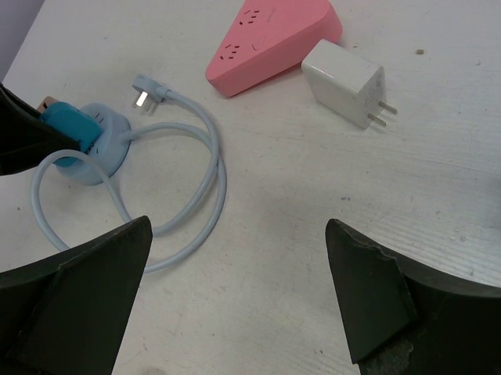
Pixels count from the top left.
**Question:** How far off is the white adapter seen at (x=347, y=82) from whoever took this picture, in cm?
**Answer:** It's about 21.6 cm away.

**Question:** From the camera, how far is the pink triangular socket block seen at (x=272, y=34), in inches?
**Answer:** 10.9 in from the camera.

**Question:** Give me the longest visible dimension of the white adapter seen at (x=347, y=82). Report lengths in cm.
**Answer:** I'd put the white adapter seen at (x=347, y=82) at 8.2 cm.

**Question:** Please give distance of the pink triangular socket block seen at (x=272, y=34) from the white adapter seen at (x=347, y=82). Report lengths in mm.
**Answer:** Approximately 101 mm.

